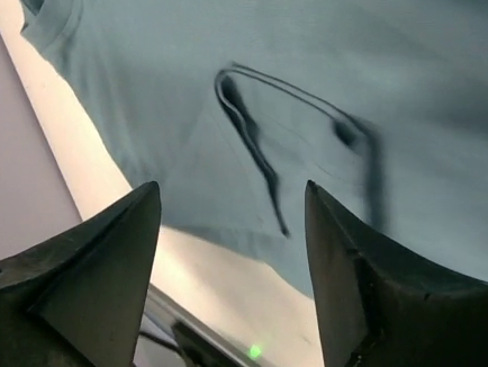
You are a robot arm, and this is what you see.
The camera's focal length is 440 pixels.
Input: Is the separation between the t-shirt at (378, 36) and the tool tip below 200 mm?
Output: Yes
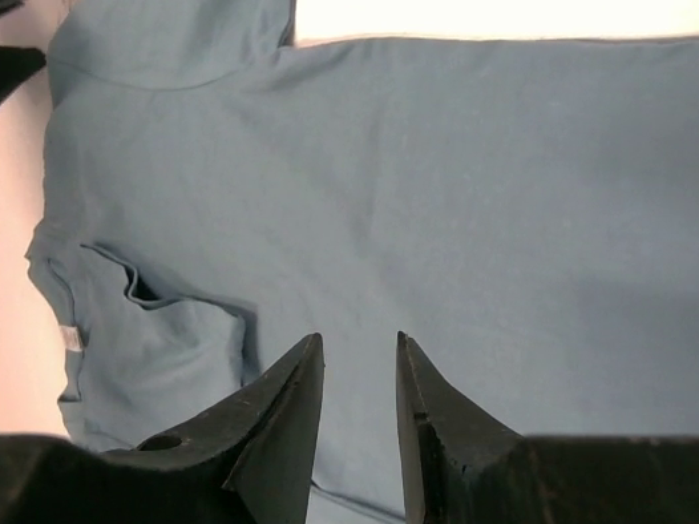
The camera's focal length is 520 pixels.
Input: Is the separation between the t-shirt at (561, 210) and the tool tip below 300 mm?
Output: Yes
